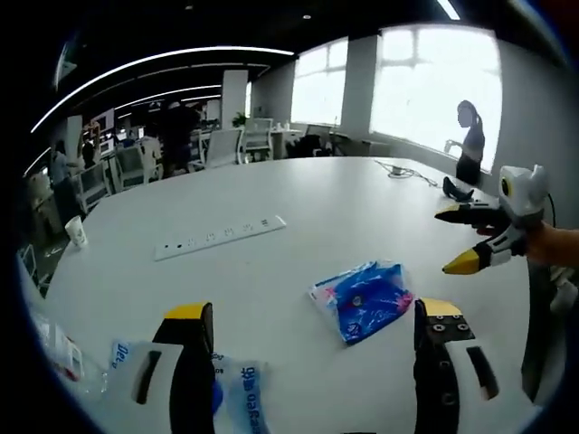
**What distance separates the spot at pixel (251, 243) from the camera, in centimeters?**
35.8 cm

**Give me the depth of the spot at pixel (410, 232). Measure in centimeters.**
43.2 cm

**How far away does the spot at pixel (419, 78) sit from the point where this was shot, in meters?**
1.525 m

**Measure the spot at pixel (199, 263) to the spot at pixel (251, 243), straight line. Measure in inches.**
4.3 in

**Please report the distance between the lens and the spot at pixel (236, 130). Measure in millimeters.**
1753 mm

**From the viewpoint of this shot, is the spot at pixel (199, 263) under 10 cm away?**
No

